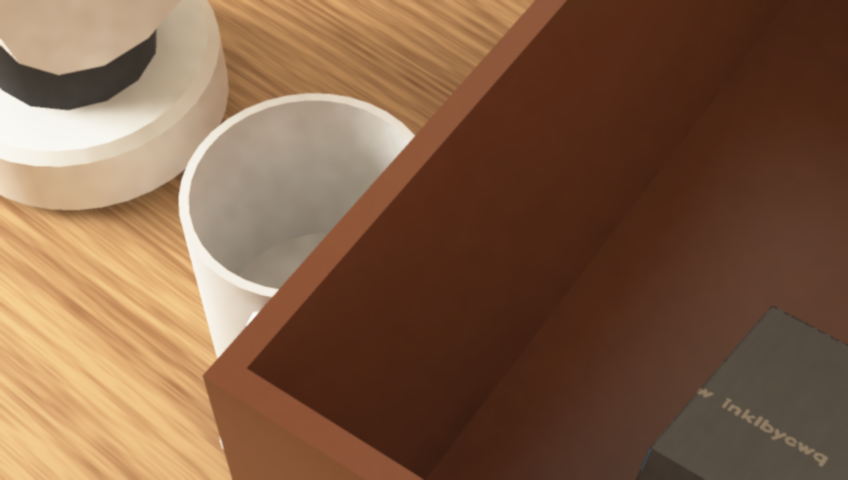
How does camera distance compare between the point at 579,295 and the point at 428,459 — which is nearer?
the point at 428,459

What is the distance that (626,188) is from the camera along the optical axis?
0.541 m

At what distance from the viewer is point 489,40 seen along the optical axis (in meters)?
0.615

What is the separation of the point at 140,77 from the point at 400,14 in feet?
0.394

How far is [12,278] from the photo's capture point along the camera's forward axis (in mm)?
553

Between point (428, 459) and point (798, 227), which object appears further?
point (798, 227)

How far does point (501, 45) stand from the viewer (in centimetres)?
38.6

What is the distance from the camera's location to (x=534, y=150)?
432 millimetres

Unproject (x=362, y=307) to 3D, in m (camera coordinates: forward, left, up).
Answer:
(0.375, 0.015, -0.017)

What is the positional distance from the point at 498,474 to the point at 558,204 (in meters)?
0.094

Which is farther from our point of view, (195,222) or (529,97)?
(195,222)

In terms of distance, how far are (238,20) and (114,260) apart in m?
0.126

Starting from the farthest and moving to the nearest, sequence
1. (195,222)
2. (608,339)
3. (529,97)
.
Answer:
(608,339)
(195,222)
(529,97)

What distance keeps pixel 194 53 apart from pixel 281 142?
0.079 meters

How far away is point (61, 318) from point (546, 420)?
17.9cm

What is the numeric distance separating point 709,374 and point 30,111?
26.4 centimetres

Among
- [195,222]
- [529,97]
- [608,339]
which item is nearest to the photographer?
[529,97]

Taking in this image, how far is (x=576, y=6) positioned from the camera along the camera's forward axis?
40.4 cm

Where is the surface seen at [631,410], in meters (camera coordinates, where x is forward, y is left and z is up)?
(0.513, -0.071, -0.058)

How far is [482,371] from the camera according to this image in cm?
49.5

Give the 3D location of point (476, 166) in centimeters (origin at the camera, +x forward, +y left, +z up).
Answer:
(39.7, -1.4, 1.9)

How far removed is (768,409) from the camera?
418 millimetres

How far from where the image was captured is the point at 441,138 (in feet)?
1.211
